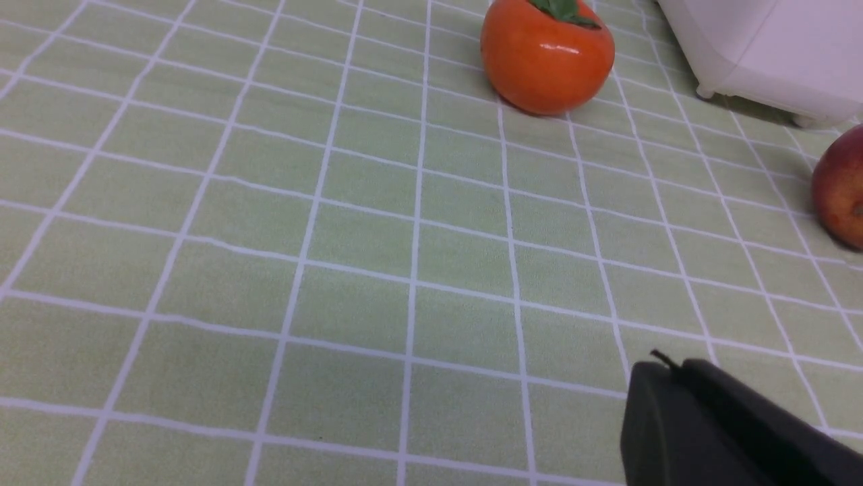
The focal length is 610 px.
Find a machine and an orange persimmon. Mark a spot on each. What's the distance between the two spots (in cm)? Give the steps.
Machine: pixel (775, 55), depth ~ 42.5 cm
Orange persimmon: pixel (546, 58), depth ~ 34.3 cm
Offset in the image plane ~ 17.6 cm
Depth offset = 42.5 - 34.3 = 8.2 cm
Total distance = sqrt(offset in the image plane**2 + depth offset**2) = sqrt(17.6**2 + 8.2**2) = 19.4 cm
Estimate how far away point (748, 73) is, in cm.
43.7
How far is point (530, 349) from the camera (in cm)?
25.2
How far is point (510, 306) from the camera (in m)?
0.265
